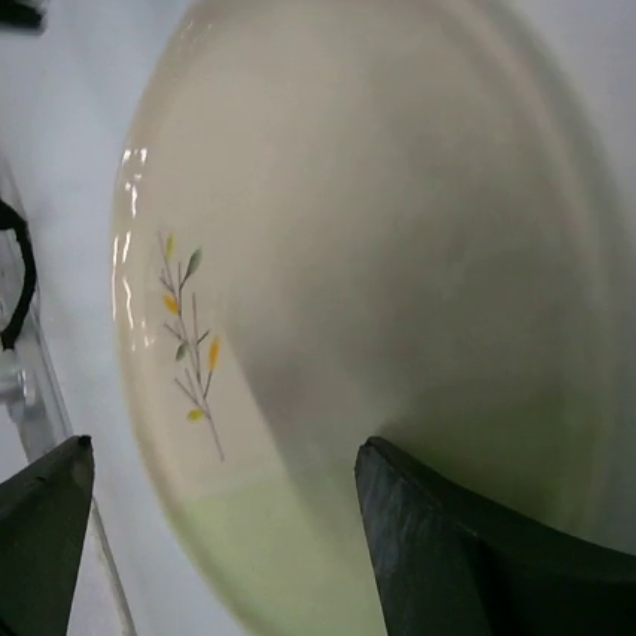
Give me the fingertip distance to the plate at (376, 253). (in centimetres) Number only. 6.2
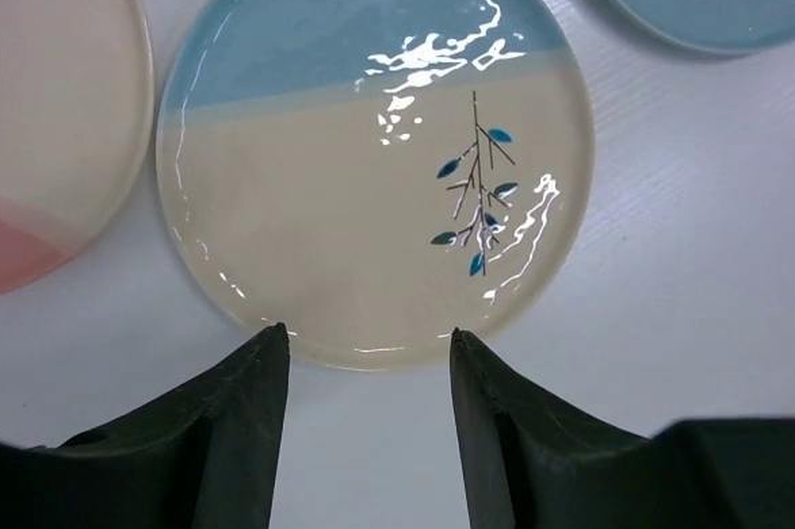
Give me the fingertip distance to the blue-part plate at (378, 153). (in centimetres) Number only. 13.2
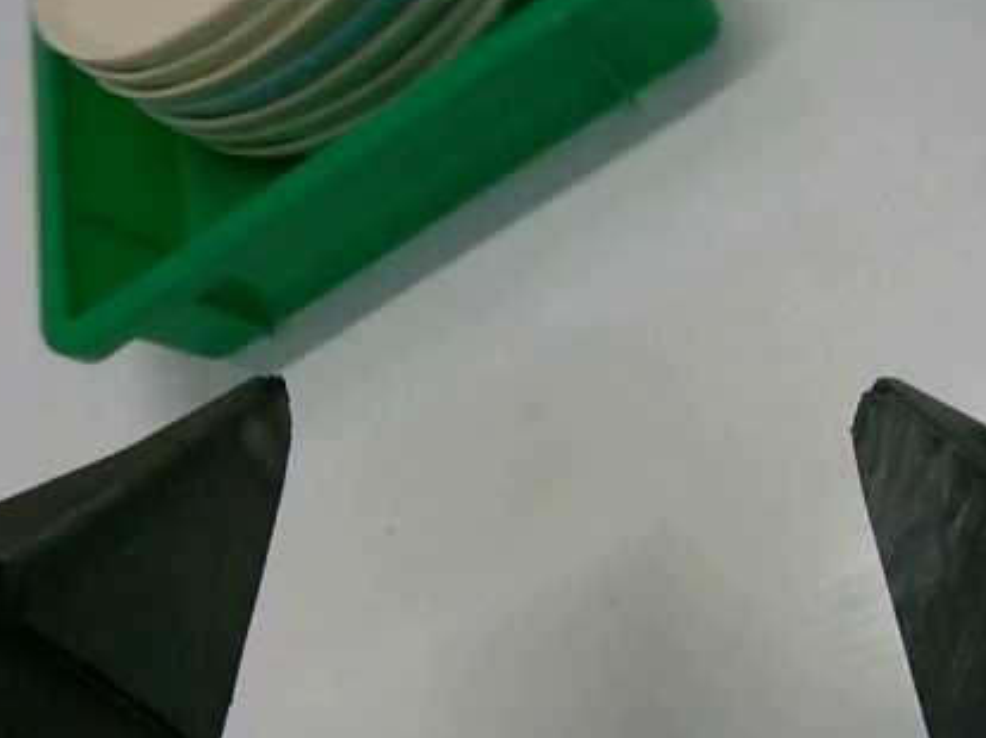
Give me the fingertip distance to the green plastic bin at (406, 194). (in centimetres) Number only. 15.7
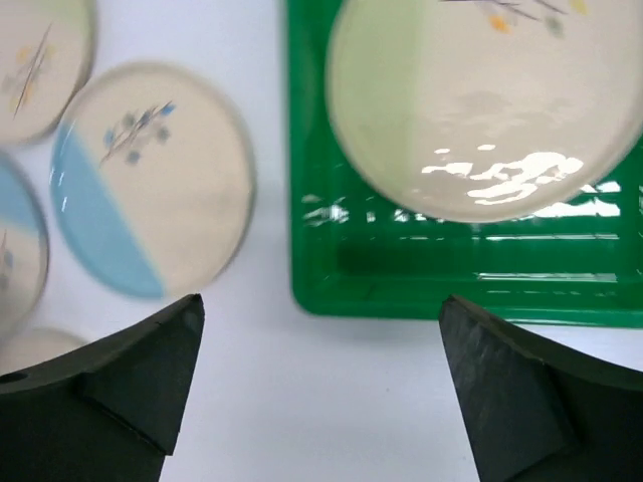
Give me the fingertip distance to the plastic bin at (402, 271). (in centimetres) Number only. 16.1
